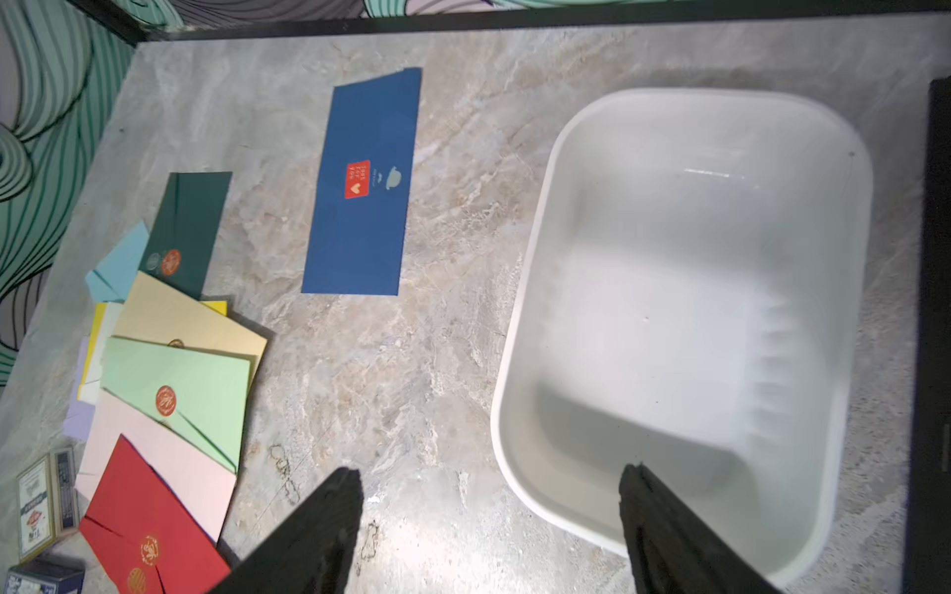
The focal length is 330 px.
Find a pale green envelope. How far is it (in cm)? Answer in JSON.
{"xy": [206, 378], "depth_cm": 33.7}
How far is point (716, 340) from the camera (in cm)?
22.7
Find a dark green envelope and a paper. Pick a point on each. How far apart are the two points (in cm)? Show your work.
Dark green envelope: pixel (180, 246), depth ≈ 39.7 cm
Paper: pixel (358, 229), depth ≈ 31.9 cm
Offset across the image ≈ 24.3 cm
Depth offset = 39.7 - 31.9 = 7.8 cm
Total distance = √(offset across the image² + depth offset²) = √(24.3² + 7.8²) = 25.5 cm
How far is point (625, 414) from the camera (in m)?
0.235
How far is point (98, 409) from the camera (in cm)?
38.6
